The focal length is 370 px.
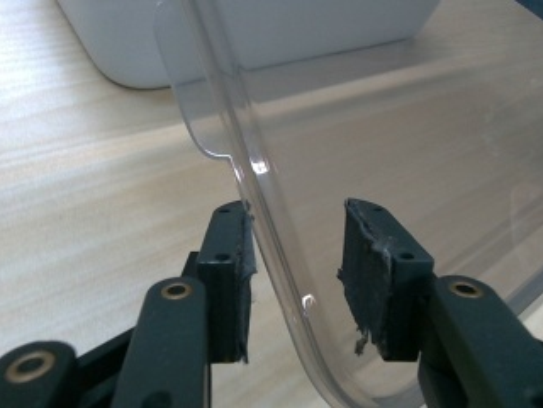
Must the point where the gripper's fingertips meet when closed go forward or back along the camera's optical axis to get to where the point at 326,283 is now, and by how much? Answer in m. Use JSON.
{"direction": "forward", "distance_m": 0.068}

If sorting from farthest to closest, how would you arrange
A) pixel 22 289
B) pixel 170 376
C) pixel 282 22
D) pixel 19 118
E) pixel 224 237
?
pixel 282 22
pixel 19 118
pixel 22 289
pixel 224 237
pixel 170 376

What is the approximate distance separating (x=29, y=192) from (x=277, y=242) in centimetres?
11.8

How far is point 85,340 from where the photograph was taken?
0.14 meters

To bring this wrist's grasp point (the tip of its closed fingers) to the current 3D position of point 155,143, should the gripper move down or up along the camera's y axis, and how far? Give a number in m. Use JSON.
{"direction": "up", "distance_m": 0.041}

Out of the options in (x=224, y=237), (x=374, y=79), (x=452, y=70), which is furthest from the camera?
(x=452, y=70)

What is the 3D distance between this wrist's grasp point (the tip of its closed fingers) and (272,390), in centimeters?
7.5

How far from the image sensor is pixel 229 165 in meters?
0.20

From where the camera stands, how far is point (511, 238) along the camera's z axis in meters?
0.24

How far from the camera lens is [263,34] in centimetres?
22.7

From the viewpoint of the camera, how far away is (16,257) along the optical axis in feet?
0.49

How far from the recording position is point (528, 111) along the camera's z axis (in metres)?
0.33

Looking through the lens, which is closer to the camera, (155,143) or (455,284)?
(455,284)

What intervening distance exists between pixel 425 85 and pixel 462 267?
15.7 centimetres

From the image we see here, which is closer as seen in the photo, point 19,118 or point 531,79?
point 19,118

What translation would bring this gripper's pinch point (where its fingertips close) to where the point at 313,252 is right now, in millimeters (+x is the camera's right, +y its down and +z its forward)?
(13, 17, 75)

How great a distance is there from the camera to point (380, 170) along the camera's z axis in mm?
237

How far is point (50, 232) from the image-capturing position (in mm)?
159

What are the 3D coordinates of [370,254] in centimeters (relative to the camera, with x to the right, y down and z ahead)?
(2.3, 1.2, 8.5)

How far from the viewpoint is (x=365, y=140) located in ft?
0.81

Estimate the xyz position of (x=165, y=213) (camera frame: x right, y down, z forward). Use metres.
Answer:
(-0.052, 0.005, 0.179)

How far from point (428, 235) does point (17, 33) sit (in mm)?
279

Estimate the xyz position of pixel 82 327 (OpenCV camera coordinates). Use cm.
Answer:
(-7.3, 4.8, 14.1)

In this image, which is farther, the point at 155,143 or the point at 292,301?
the point at 155,143

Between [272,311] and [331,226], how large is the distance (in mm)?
60

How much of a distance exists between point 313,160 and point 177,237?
0.09 m

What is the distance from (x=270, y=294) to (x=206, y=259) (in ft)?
0.33
